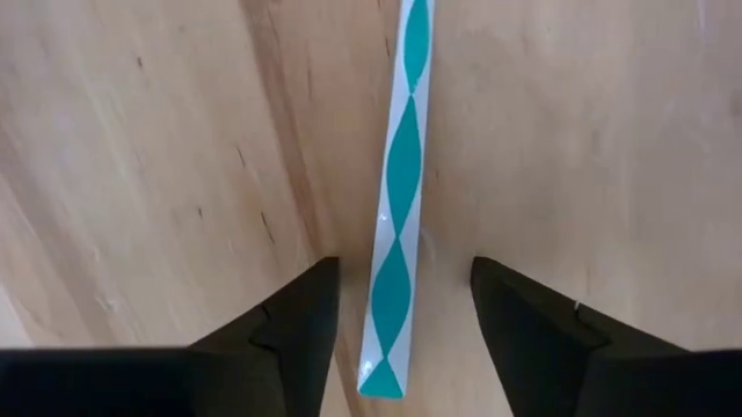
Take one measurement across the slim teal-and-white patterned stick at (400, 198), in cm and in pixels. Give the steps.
Physical span ≈ 1.0 cm
Edge pixels: (379, 196), (419, 200)
Span in the image = √((419 - 379)² + (200 - 196)²) = 40 px
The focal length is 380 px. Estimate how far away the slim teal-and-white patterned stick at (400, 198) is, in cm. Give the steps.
Depth = focal length × physical span / span in the image = 380 × 1.0 / 40 = 9.5 cm
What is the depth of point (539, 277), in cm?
10.6
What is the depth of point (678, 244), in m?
0.103
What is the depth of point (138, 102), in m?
0.094
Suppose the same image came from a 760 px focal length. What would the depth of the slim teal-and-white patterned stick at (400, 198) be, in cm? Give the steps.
Depth = focal length × physical span / span in the image = 760 × 1.0 / 40 = 19.0 cm
